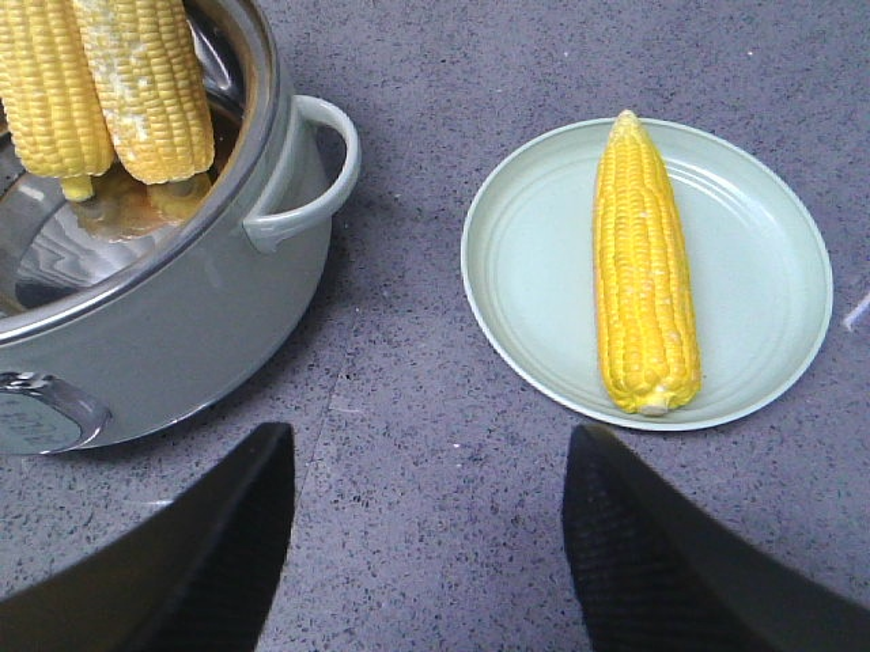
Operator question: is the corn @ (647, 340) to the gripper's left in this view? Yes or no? No
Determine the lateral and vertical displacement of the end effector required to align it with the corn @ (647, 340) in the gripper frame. Right: 0.10 m, then down: 0.06 m
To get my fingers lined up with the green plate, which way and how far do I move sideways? Right: 0.18 m
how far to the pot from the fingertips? 0.19 m
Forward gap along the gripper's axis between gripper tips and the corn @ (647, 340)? 0.19 m
